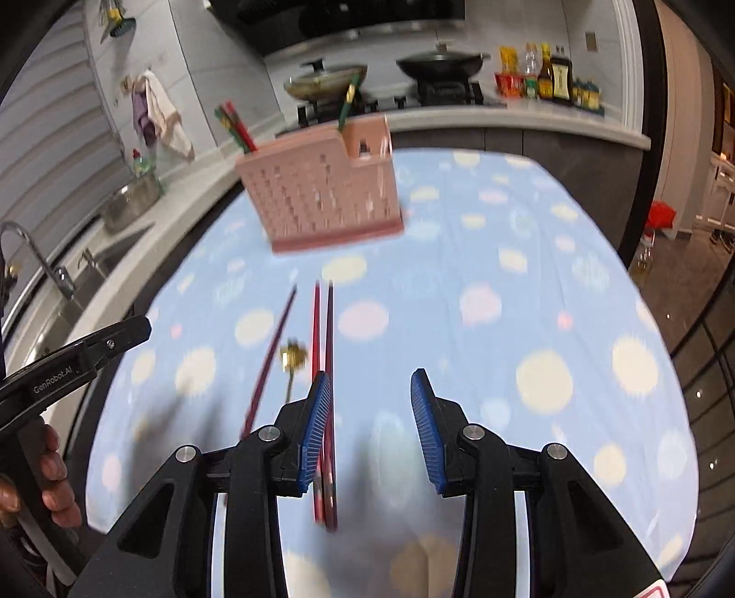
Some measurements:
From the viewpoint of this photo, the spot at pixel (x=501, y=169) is 44 cm away.
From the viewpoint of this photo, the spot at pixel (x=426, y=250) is 32 cm away.
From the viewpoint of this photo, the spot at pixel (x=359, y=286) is 30 cm away.
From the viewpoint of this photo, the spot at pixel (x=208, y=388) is 25 cm away.
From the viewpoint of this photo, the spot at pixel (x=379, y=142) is 31 cm away.
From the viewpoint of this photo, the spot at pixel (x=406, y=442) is 18 cm away.
